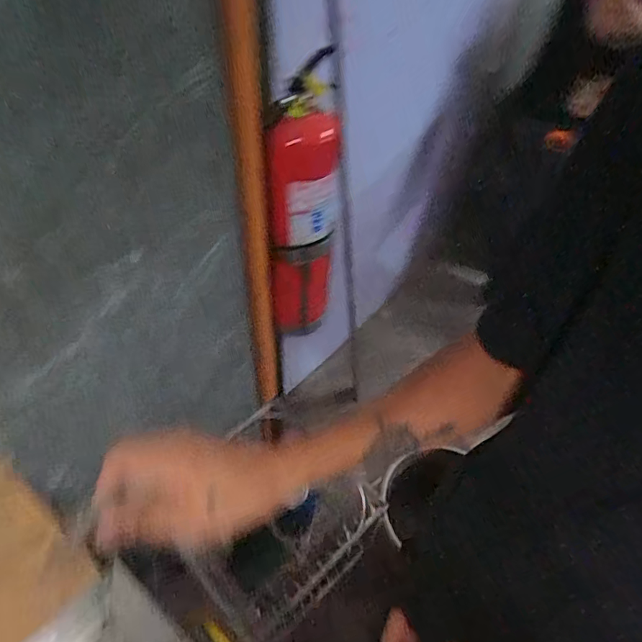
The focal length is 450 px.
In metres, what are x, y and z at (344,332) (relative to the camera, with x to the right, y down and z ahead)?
(0.090, 0.043, 1.735)

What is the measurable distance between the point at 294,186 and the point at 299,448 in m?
0.611

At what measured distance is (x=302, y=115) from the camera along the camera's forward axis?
825 millimetres

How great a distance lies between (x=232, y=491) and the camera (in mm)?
352

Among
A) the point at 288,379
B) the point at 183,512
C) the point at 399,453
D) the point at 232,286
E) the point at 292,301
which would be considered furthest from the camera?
the point at 288,379

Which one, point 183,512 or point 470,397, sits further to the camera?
point 470,397

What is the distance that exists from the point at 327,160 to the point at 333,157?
2.4 cm

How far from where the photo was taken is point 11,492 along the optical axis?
0.585 metres

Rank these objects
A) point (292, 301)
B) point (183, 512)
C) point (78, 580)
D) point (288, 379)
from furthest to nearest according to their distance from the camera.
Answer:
point (288, 379)
point (292, 301)
point (78, 580)
point (183, 512)

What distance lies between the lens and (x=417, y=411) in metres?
0.399

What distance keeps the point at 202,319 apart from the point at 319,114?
431mm

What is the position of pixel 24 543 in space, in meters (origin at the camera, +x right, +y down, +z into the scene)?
(-0.380, 0.285, 0.579)

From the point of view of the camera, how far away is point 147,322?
0.681m

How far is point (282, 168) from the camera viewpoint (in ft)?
2.730

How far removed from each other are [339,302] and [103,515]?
1.297m

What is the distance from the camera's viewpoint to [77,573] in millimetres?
600

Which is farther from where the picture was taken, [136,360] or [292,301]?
[292,301]

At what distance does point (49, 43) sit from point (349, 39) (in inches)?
28.19

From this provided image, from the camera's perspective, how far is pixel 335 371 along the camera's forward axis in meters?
1.857

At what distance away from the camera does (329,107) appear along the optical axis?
0.841 meters

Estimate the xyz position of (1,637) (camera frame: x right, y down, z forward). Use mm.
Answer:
(-384, 381, 544)

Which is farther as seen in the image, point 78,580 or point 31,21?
point 78,580

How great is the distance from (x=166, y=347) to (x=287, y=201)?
36.0 centimetres
